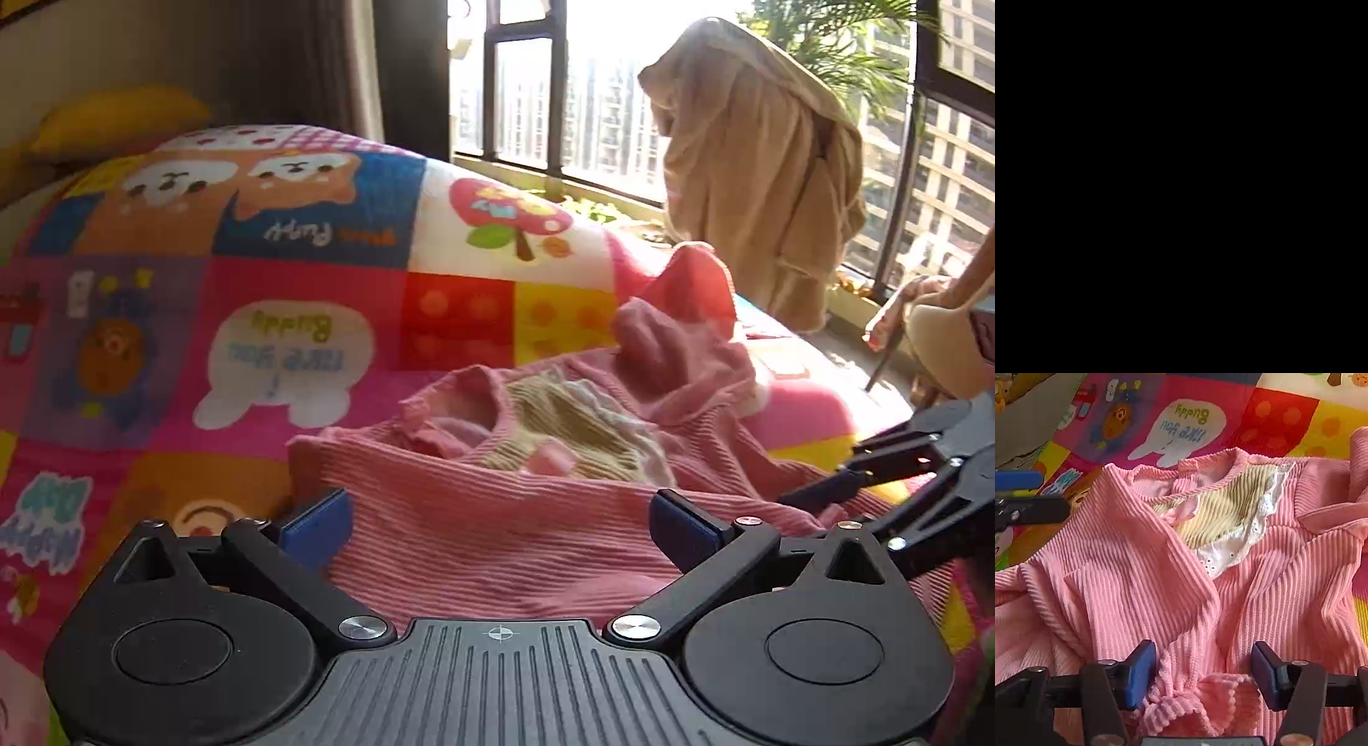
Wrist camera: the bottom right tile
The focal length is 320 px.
What margin of depth does the surface at (1159, 609) have over the surface at (1273, 628)?
Answer:
The camera's distance to the surface at (1159, 609) is greater than its distance to the surface at (1273, 628) by 0.03 meters.
Range to the patchwork cartoon blanket near (1181, 379)?
Answer:
The patchwork cartoon blanket near (1181, 379) appears at a camera distance of 0.46 meters.
Need to know if the surface at (1077, 664) is further from the camera than the surface at (1175, 666). Answer yes or no.
Answer:
Yes
As seen in the photo, which lies farther from the camera: the surface at (1331, 446) or the surface at (1356, 548)?
Answer:
Comparing the surface at (1331, 446) with the surface at (1356, 548), the object at greater depth is the surface at (1331, 446).
From the camera, how far is the surface at (1342, 524)?
Answer:
In this image, the depth of the surface at (1342, 524) is roughly 0.18 meters.
What distance separates the patchwork cartoon blanket near (1181, 379) from the surface at (1356, 548)?
Answer:
The surface at (1356, 548) lies at a distance from the patchwork cartoon blanket near (1181, 379) of about 0.42 meters.
